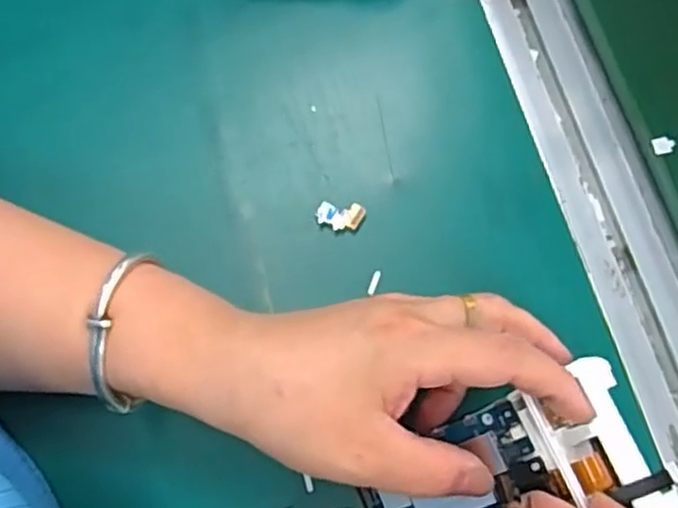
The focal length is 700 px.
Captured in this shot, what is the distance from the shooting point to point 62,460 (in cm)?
31.2

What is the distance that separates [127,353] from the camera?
0.843 feet

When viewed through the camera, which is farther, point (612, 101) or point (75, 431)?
point (612, 101)

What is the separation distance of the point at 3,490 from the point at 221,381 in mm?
73

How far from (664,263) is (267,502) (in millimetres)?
219

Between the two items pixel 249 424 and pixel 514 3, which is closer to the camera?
pixel 249 424

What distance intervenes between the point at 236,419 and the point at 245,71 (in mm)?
233

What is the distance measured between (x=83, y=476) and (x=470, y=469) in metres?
0.169

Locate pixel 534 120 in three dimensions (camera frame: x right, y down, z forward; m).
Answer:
(0.101, -0.070, 0.360)

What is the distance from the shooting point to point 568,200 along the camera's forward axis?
34.2 cm

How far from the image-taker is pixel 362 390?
0.245 meters

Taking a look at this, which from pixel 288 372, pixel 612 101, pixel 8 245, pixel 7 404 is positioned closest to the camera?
pixel 288 372

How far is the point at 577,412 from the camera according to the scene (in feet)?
0.856

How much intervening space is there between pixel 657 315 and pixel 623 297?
25 millimetres

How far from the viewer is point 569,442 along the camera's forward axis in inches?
11.14

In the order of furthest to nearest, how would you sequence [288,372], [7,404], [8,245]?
[7,404] > [8,245] > [288,372]

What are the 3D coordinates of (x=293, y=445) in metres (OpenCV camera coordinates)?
(-0.016, 0.066, 0.247)

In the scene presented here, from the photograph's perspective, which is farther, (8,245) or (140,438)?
(140,438)

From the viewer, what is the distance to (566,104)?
37.0 centimetres

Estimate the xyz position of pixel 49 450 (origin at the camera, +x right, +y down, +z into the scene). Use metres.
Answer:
(-0.126, 0.086, 0.311)

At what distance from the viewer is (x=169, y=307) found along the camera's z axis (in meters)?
0.262

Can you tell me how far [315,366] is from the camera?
246 millimetres

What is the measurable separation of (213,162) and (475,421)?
24.8cm
